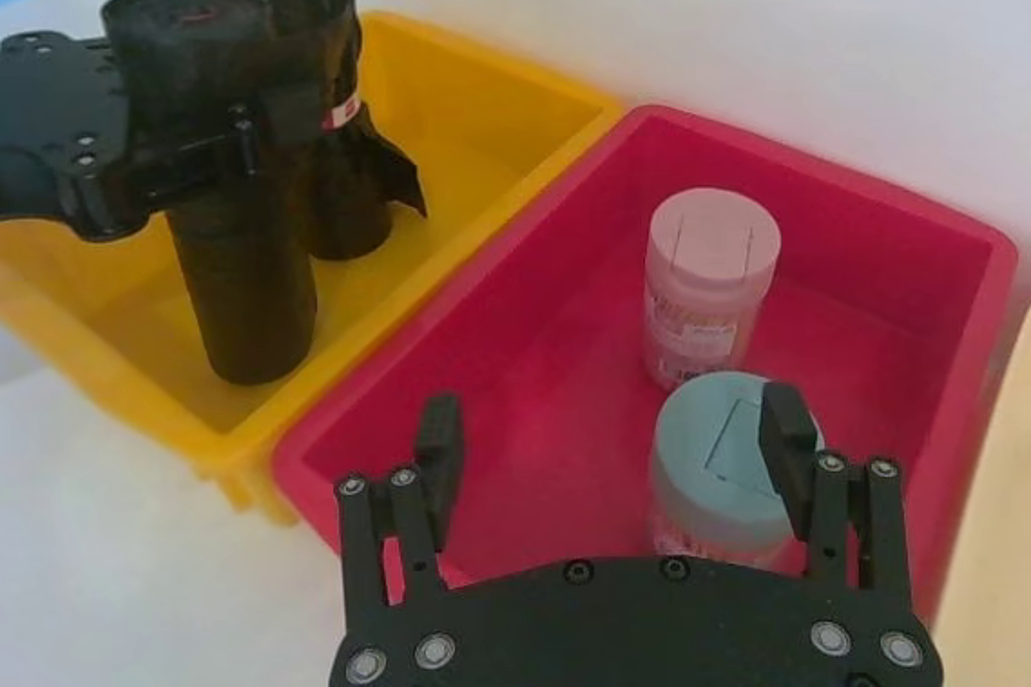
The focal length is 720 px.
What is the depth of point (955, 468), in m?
0.22
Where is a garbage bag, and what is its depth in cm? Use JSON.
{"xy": [240, 270], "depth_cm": 26.1}
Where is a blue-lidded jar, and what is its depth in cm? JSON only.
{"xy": [725, 470], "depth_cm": 19.9}
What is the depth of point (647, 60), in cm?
35.0
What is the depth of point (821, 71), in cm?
30.2
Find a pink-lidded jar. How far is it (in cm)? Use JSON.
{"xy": [713, 281], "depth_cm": 25.5}
